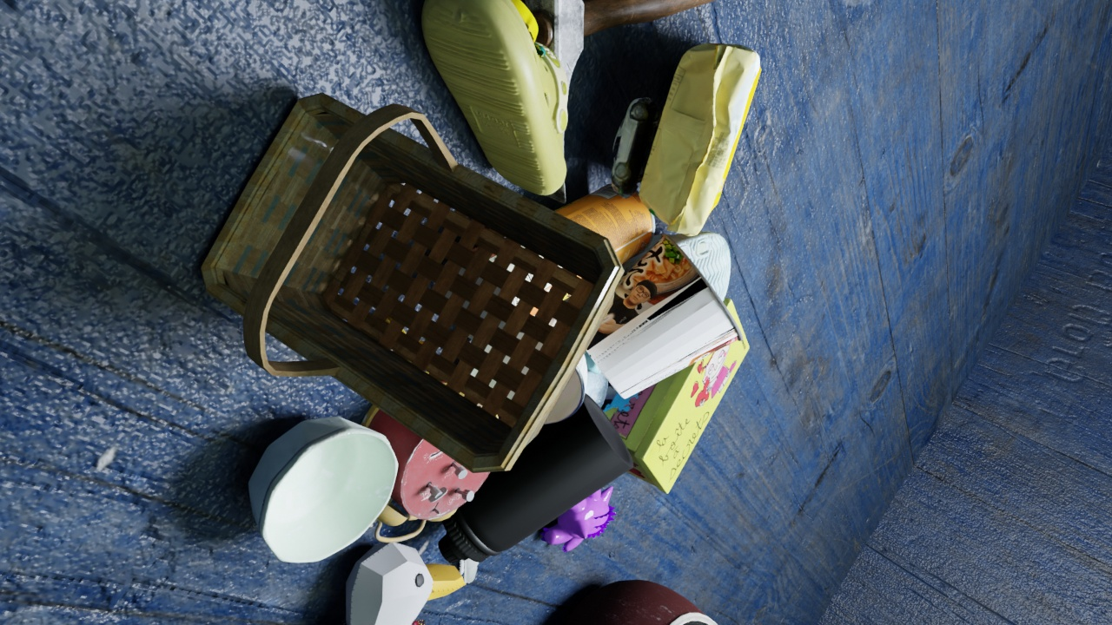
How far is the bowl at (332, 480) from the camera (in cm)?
62.5
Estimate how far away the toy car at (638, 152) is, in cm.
71.1
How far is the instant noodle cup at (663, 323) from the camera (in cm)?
75.1
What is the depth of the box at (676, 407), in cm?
95.5
